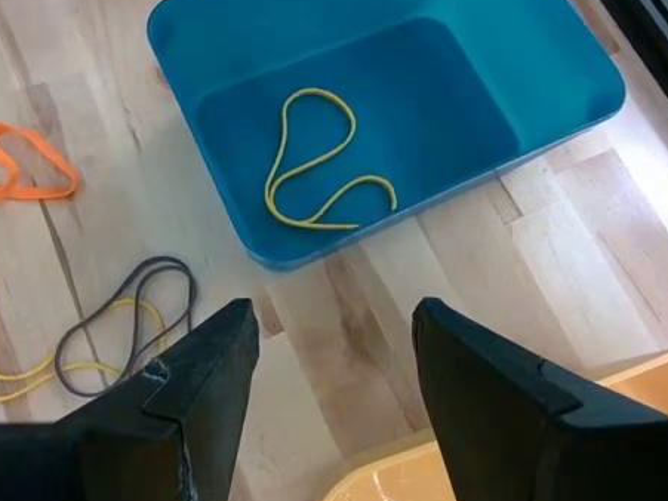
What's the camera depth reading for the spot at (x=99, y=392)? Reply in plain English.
21.5 centimetres or so.
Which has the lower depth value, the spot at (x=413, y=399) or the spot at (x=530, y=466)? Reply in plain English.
Pretty sure it's the spot at (x=530, y=466).
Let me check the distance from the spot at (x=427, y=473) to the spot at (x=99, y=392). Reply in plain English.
I get 15.6 centimetres.
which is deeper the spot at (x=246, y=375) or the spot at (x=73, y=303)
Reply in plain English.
The spot at (x=73, y=303) is further away.
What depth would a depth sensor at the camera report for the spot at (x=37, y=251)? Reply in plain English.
The camera is 22.5 centimetres from the spot at (x=37, y=251).
